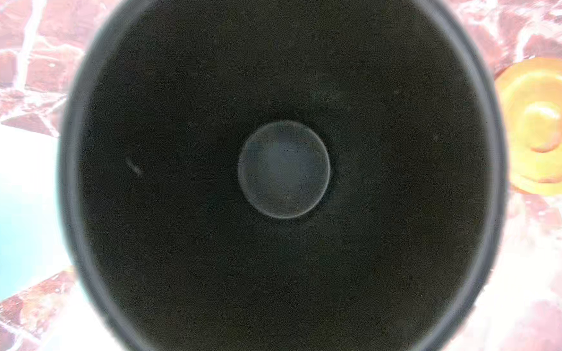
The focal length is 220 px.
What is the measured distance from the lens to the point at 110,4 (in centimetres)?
18.7

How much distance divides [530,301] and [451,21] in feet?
0.876

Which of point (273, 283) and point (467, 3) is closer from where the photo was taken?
point (273, 283)

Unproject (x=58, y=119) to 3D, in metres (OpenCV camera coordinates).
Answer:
(-0.188, -0.044, 0.188)

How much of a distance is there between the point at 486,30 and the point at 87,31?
1.143ft

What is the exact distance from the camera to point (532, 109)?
175 mm

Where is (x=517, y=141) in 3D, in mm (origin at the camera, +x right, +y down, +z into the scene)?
(201, -27, 176)

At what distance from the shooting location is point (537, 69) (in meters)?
0.174

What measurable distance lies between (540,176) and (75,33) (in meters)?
0.410

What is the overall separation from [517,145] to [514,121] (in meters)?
0.019

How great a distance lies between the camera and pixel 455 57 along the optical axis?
0.140ft

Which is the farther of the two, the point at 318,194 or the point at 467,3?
the point at 467,3

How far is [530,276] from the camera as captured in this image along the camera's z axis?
18.4 centimetres

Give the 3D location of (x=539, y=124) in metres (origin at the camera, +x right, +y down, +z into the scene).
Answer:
(0.220, -0.041, 0.176)

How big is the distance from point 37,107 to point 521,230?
1.406 ft

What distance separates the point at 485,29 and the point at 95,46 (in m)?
0.277

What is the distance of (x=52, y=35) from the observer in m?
0.187

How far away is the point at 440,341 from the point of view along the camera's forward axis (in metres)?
0.043

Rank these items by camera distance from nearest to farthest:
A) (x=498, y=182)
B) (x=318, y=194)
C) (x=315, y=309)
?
(x=498, y=182)
(x=315, y=309)
(x=318, y=194)

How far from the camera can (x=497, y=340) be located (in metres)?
0.184

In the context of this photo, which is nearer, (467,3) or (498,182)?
(498,182)

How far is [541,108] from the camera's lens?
0.575 ft

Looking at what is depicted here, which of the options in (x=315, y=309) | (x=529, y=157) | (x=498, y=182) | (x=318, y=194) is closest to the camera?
(x=498, y=182)
